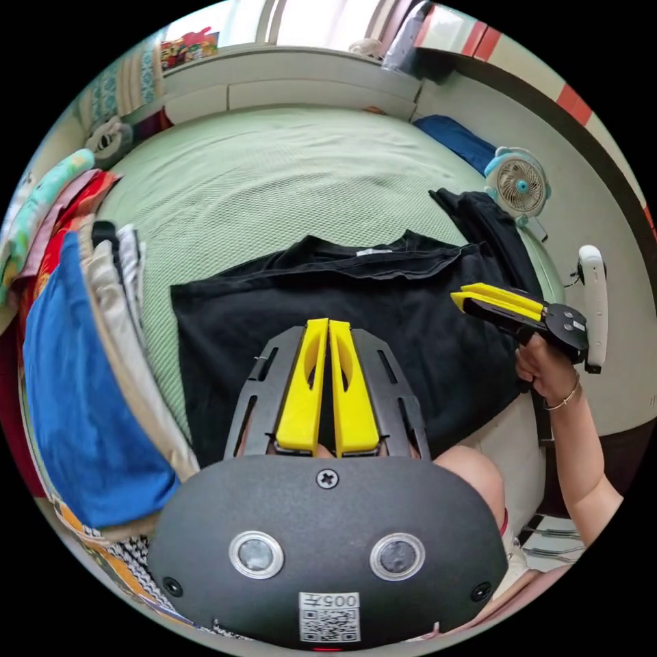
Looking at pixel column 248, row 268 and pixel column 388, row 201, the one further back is pixel column 388, row 201.
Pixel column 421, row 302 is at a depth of 27.2 cm.
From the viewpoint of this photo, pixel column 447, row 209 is 37.5 cm away.
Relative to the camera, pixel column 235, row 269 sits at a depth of 24.3 cm.
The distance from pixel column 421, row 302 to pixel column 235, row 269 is 27.6 cm.
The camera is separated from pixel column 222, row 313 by 21.8 cm.
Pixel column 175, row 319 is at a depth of 21.1 cm.
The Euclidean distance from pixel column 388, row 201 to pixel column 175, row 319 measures 45.8 cm.
